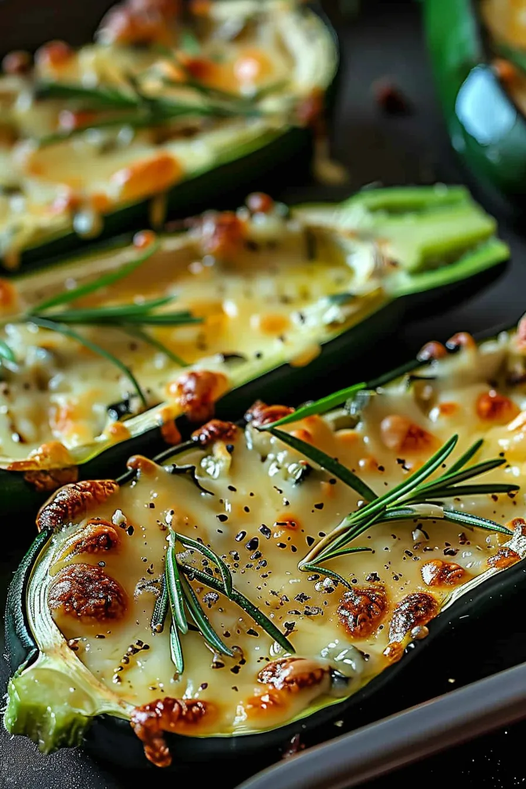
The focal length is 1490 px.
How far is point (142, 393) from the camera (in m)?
0.27
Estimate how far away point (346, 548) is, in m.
0.24
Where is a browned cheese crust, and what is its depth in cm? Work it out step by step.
Position in the image: (74, 502)
Edge pixels: (36, 522), (114, 481)
Size in the image = sqrt((114 - 36)^2 + (522 - 481)^2) = 88 px
Real size: about 1.4 cm
Depth = focal length * real size / size in the image = 1490 * 1.4 / 88 = 23.7 cm
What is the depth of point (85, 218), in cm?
30.9
